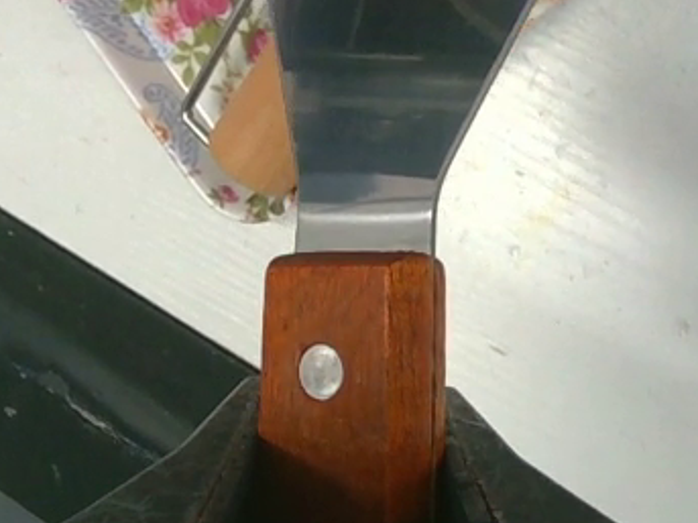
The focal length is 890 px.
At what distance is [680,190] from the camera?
0.803 feet

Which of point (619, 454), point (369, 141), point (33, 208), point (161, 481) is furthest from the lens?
point (33, 208)

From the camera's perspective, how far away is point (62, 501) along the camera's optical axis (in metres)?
0.390

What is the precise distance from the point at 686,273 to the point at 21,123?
0.244 metres

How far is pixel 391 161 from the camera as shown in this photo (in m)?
0.117

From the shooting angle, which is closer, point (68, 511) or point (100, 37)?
point (100, 37)

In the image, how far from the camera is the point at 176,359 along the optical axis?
1.119 ft

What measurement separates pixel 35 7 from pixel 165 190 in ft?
0.263

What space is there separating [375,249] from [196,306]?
221mm

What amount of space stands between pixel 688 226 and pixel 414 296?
0.166m

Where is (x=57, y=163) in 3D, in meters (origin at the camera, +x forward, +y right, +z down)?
(0.337, -0.110, -0.037)

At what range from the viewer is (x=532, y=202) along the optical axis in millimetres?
264

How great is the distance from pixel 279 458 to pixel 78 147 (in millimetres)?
248

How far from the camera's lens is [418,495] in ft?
0.343

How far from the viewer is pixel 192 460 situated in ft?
0.337

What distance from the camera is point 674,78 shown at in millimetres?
237

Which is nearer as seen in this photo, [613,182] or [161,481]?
[161,481]

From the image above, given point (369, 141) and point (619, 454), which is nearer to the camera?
point (369, 141)

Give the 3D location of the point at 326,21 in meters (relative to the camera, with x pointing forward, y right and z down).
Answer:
(0.116, -0.003, -0.031)

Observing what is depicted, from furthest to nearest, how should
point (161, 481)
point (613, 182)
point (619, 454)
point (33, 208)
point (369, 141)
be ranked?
1. point (33, 208)
2. point (619, 454)
3. point (613, 182)
4. point (369, 141)
5. point (161, 481)

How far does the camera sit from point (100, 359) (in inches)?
14.05

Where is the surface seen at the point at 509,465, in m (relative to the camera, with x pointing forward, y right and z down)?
(0.101, 0.019, 0.024)

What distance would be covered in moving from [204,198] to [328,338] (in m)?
0.192
